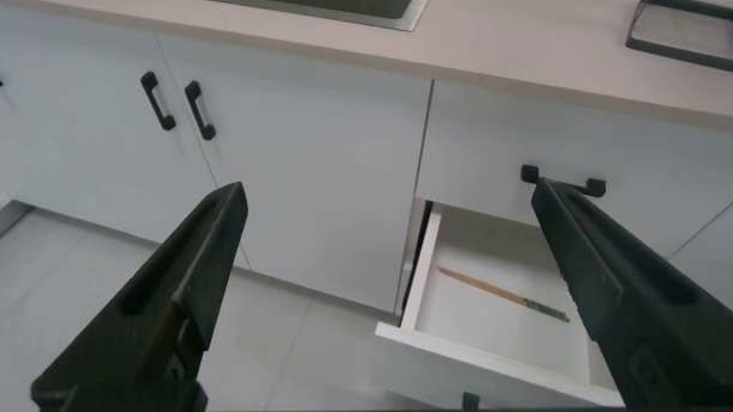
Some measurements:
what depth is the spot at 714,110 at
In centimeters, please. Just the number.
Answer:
39.9
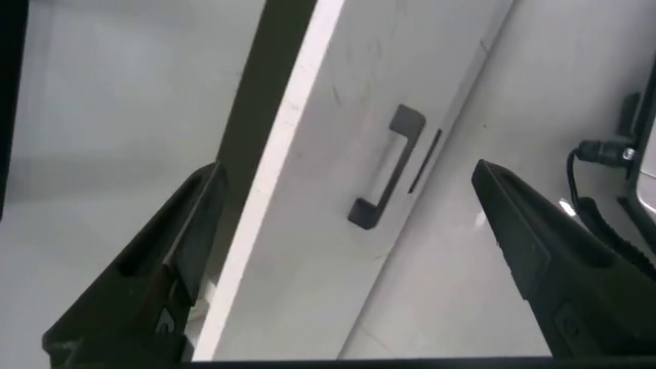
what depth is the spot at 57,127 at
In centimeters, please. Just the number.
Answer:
14.4
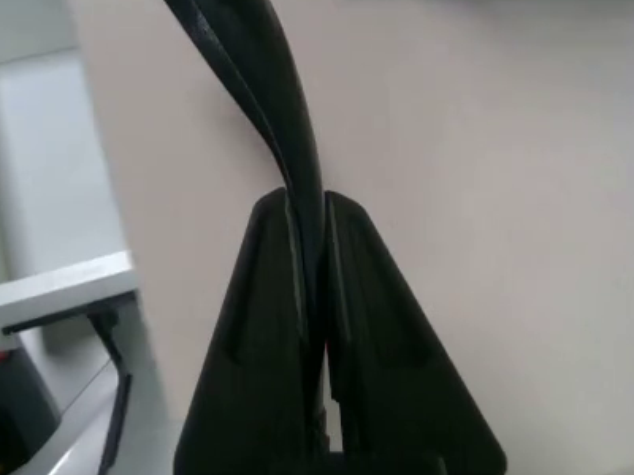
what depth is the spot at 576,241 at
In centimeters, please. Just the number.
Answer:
21.2
